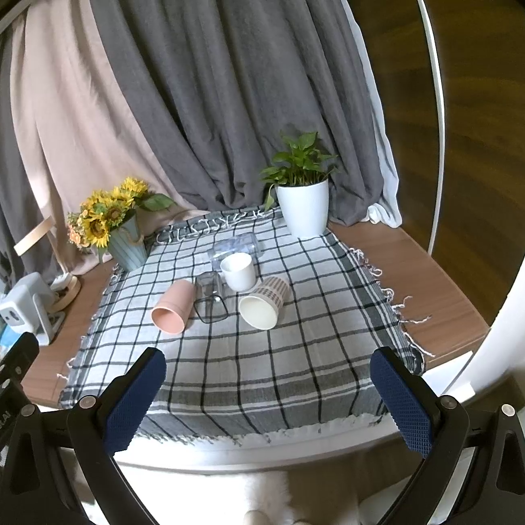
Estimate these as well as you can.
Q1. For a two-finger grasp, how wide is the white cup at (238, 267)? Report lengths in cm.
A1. about 6.4cm

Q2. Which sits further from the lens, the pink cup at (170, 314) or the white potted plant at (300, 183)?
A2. the white potted plant

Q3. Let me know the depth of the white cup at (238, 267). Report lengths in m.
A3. about 0.522m

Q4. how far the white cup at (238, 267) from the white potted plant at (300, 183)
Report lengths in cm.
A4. about 27.4cm

